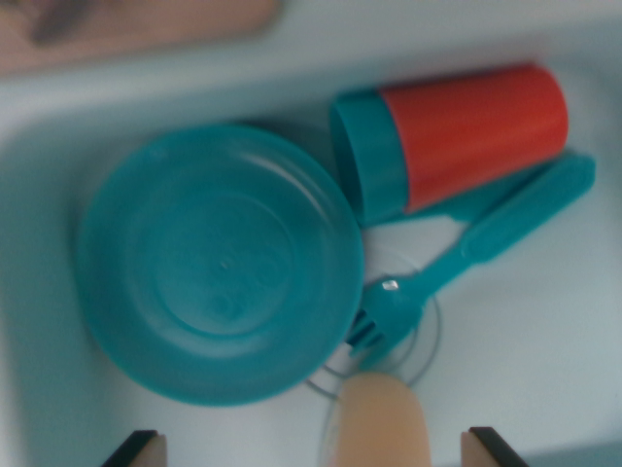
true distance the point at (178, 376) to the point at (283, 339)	1.5 inches.
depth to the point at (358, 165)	6.9 inches.
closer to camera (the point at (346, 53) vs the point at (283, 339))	The point at (346, 53).
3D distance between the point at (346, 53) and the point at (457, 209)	3.2 inches.
